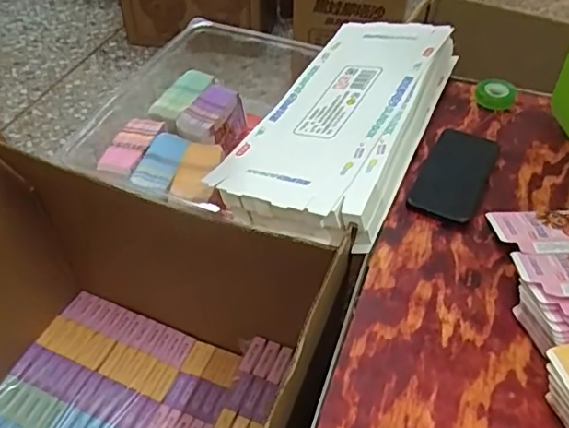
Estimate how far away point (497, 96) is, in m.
0.790
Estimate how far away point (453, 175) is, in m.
0.689
